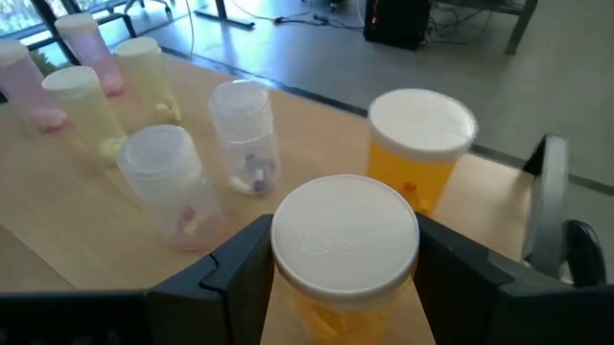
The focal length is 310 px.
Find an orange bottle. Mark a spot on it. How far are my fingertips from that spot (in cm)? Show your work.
Where the fingertips would meet: pixel (342, 225), depth ≈ 10.9 cm
Orange bottle: pixel (343, 251), depth ≈ 8.7 cm
Forward = object depth - fingertip depth = 8.7 - 10.9 = -2.2 cm
Right of the fingertips ≈ -0.2 cm
Down from the fingertips ≈ 0.3 cm
Total distance = sqrt(forward^2 + right^2 + down^2) = sqrt((-2.2)^2 + (-0.2)^2 + 0.3^2) = 2.2 cm
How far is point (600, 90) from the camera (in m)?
1.99
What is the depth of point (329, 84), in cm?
214.2
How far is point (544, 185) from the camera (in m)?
0.15
